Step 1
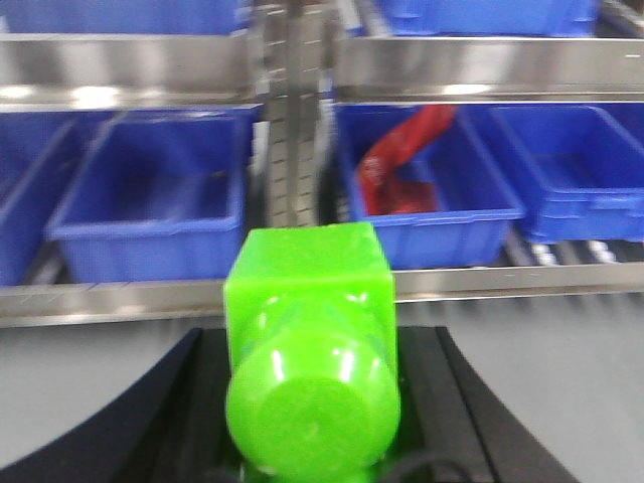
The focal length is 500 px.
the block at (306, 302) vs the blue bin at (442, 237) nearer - the block
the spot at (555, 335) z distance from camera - 149cm
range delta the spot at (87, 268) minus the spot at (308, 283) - 92cm
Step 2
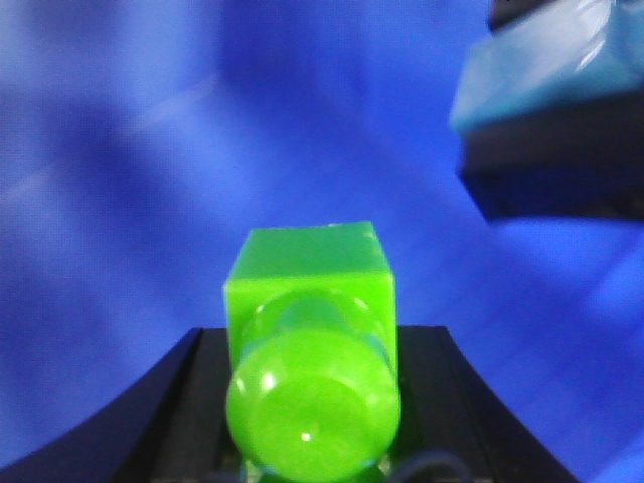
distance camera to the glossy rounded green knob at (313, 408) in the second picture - 8cm
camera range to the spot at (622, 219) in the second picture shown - 15cm
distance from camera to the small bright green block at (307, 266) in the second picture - 10cm
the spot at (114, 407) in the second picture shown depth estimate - 8cm
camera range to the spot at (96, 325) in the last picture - 30cm
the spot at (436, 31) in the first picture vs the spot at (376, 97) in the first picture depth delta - 21cm
